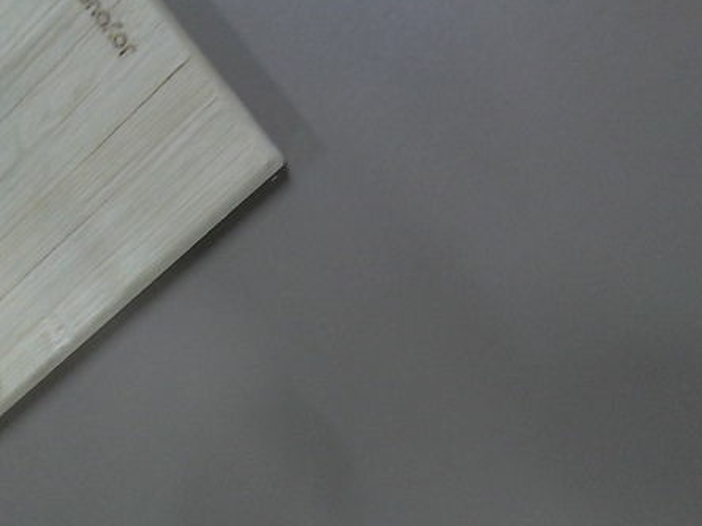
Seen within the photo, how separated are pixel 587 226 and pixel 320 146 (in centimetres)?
12.8

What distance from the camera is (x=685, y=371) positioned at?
31.8 centimetres

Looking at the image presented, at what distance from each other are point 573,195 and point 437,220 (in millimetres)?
61

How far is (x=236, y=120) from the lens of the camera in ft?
1.109

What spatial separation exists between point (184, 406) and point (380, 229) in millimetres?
138

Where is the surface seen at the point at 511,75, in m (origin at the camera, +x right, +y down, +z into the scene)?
(0.071, -0.084, 0.322)

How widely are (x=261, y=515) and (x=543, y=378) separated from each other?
0.157 meters

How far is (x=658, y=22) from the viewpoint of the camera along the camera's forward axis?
30.5cm

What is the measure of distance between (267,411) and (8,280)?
149mm

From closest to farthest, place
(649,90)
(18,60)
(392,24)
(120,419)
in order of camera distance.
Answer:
(649,90) < (392,24) < (18,60) < (120,419)

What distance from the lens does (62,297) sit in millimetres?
369

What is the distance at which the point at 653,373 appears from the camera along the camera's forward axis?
32.1 centimetres

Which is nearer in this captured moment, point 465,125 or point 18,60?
point 465,125

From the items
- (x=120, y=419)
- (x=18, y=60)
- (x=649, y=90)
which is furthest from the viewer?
(x=120, y=419)

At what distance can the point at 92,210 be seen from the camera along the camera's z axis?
0.360m

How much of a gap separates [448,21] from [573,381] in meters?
0.172

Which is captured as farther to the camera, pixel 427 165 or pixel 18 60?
pixel 18 60

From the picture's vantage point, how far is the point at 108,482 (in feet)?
1.289

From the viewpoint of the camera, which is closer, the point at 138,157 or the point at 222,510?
the point at 138,157

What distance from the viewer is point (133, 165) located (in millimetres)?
352

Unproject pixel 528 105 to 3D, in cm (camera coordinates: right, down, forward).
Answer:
(7.9, -7.0, 32.2)

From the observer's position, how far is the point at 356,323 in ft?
1.153

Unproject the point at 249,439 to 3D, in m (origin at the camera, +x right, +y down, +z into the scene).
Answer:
(-0.051, 0.089, 0.371)
